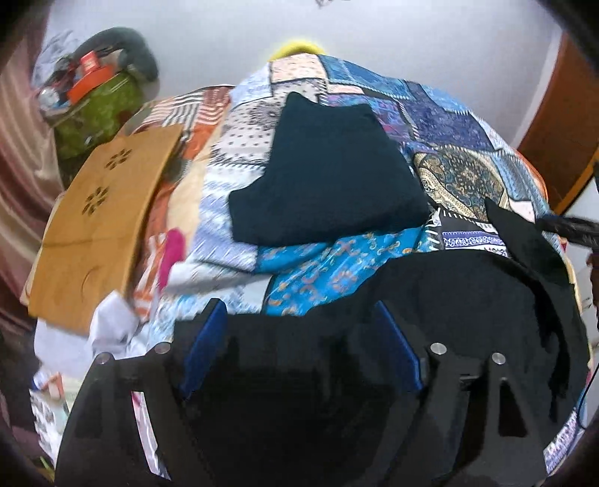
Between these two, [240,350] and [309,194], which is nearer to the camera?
[240,350]

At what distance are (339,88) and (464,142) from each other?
307mm

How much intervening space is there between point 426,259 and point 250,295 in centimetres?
18.8

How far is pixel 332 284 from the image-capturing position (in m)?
0.258

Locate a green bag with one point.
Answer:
[97, 112]

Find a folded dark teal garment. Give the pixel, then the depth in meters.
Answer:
[330, 176], 0.304 meters

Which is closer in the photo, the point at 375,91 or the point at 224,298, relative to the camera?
the point at 224,298

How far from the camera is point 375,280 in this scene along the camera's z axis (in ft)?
0.685

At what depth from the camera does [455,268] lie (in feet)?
0.571

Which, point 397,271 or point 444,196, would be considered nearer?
point 397,271

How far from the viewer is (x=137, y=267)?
0.308m

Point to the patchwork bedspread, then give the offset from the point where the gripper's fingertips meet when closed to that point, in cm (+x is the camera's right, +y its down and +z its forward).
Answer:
(449,124), offset (35.6, -31.4, 27.9)

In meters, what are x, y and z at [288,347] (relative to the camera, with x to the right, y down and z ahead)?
(-0.010, 0.091, 0.186)

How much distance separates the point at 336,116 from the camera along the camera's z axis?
0.385m

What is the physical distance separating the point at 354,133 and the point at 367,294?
284 millimetres

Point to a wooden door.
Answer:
(562, 124)

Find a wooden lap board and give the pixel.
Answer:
(101,221)

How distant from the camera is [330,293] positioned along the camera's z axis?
0.832 ft

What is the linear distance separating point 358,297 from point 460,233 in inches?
5.60

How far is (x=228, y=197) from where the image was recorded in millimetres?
305

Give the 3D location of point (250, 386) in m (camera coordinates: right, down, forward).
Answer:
(-0.040, 0.118, 0.159)

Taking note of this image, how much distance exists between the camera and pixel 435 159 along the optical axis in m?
0.295
